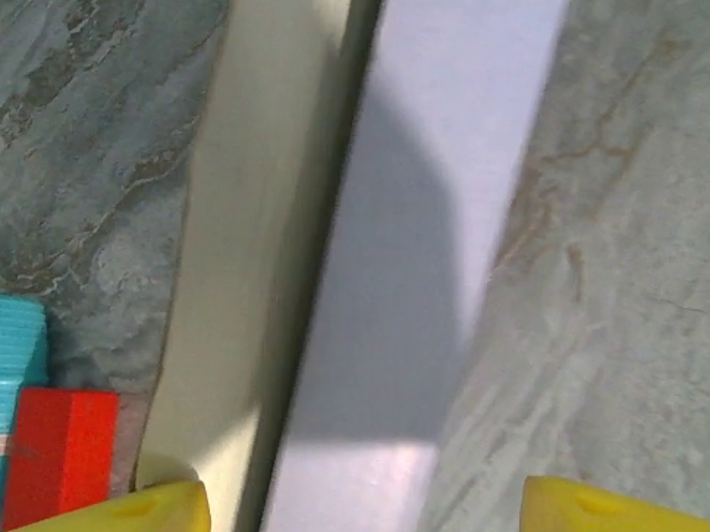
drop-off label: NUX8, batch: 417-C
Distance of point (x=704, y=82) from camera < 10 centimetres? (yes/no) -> no
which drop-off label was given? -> NUX8
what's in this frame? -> A close wrist-camera view of a long pale strip or panel running up the frame over a grey marbled surface, with a red block and a ridged turquoise object at the left edge and yellow gripper tips at the bottom.
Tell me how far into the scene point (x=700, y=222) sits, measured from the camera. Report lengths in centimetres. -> 22.2 centimetres
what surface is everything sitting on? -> A grey, marble-patterned surface with brownish veins.
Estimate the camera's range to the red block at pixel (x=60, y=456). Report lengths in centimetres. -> 23.1 centimetres
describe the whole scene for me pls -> The camera looks down at a grey stone-look surface, with a long two-part pale object, beige on one side and whitish-lavender on the other, running through the middle. A red block and a ridged turquoise item are at the lower left, partly out of view. Two yellow gripper tips show along the bottom edge, and a shadow falls across the pale object.
